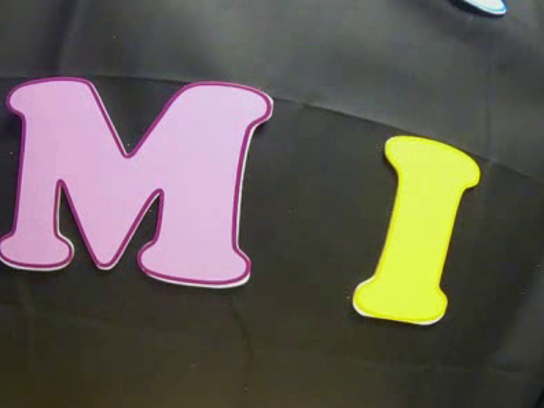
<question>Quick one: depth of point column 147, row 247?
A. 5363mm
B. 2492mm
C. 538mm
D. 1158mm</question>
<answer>C</answer>
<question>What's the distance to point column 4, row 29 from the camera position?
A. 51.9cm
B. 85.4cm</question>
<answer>A</answer>
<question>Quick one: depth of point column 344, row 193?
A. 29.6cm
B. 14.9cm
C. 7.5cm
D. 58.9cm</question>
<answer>D</answer>
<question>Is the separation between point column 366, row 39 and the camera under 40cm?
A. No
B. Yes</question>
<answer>A</answer>
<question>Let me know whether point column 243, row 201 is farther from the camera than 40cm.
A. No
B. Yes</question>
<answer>B</answer>
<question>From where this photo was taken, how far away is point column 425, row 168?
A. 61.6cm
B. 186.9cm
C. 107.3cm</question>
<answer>A</answer>
